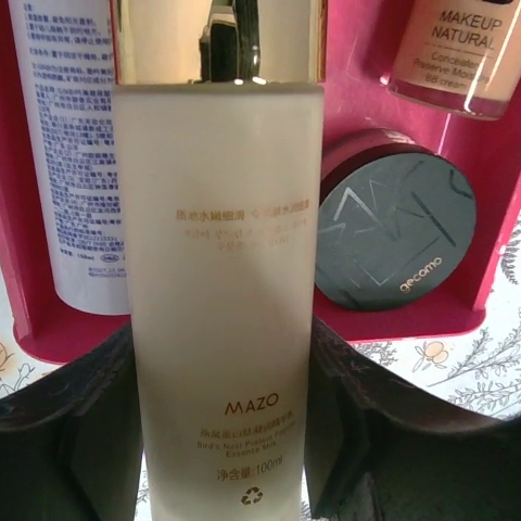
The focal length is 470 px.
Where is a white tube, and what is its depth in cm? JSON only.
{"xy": [61, 27], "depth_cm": 10.3}
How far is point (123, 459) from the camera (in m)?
0.091
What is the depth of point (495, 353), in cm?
24.7
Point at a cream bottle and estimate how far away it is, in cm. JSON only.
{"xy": [220, 59], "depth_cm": 7.8}
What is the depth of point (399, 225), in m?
0.159
